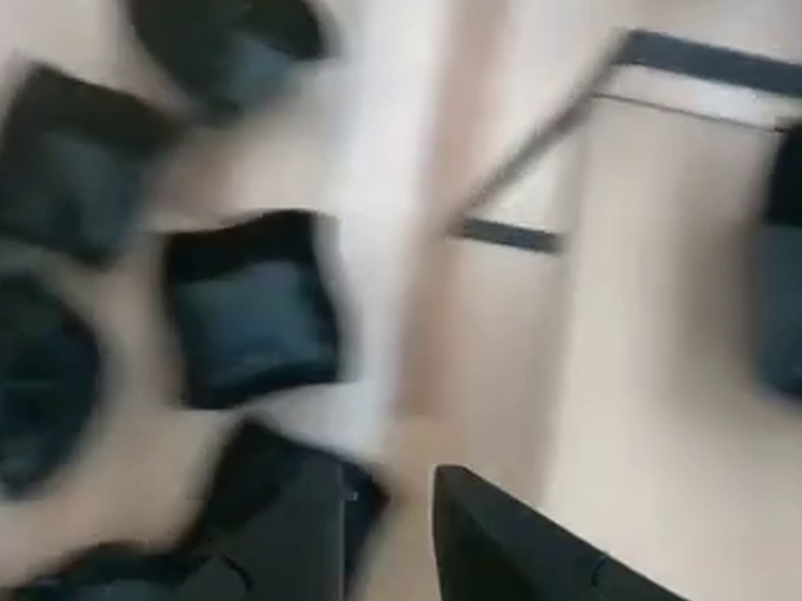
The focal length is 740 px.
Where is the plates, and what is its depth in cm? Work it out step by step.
Pixel: (252, 302)
Endpoints: (233, 224), (269, 394)
Span in pixels = sqrt((269 - 233)^2 + (394 - 224)^2) = 174 px
Actual span ≈ 8.2 cm
Depth = focal length * actual span / span in pixels = 740 * 8.2 / 174 = 34.9 cm
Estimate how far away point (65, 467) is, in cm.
36.3
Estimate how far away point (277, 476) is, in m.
0.341
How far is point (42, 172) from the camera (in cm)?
34.9
